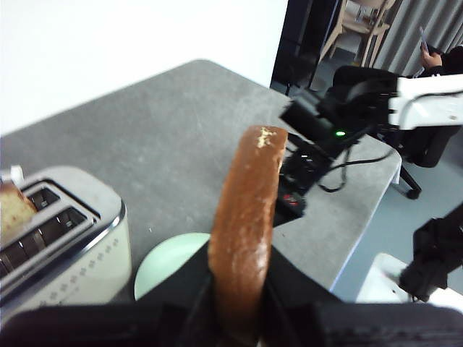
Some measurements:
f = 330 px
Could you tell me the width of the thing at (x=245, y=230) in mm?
17

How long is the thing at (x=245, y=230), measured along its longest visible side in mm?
63

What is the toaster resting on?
a grey table

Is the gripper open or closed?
closed on a brown object

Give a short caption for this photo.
Gripper holding a brown item above a table

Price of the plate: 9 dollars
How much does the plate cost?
9 dollars

